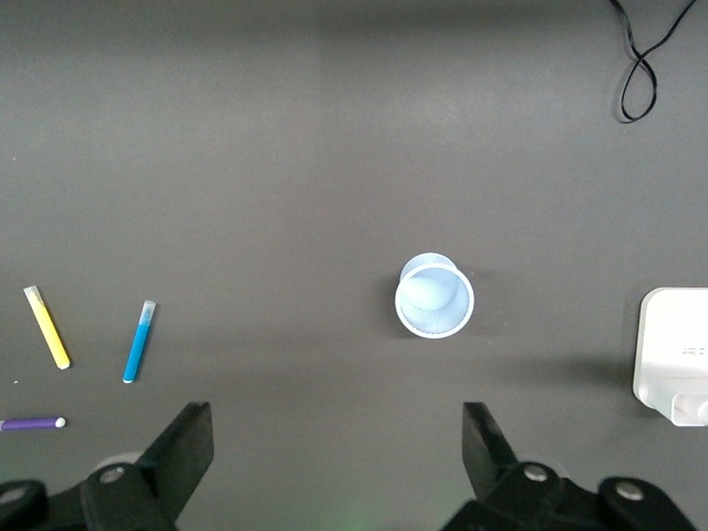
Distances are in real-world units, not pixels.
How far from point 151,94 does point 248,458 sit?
0.544 meters

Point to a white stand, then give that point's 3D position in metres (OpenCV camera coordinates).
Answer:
(675, 354), at (0.419, 0.115, 0.558)

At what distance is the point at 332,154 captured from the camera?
56.9 centimetres

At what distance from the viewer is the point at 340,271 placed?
593 millimetres

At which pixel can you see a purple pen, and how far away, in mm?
(32,424), 664 mm

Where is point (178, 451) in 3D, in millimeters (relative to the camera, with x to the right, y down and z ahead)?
(-53, 55, 126)

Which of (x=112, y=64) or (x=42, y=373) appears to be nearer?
(x=112, y=64)

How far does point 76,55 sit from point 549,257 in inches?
27.21

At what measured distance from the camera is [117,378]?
0.647m

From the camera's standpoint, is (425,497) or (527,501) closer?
(527,501)

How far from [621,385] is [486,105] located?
1.391 feet

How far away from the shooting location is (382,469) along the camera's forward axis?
0.636 metres

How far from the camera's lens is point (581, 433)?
0.604 meters

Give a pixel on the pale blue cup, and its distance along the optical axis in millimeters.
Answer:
[435,298], 557 millimeters

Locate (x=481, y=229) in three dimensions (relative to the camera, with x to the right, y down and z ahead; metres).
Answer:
(0.166, -0.050, 0.569)

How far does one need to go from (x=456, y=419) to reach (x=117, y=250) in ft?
1.790

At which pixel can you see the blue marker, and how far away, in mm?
(137, 341), 625 mm

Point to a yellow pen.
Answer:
(45,326)

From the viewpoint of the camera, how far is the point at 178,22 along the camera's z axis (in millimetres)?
557

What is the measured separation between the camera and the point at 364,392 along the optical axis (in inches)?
24.36

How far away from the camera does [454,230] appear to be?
57.3 cm

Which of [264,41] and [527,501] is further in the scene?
[264,41]
